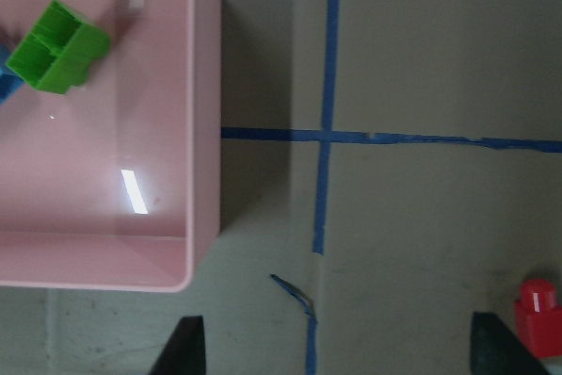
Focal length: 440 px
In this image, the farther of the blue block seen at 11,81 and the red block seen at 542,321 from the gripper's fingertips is the blue block.
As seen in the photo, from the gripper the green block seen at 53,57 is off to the left.
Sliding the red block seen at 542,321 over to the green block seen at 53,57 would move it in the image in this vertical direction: up.
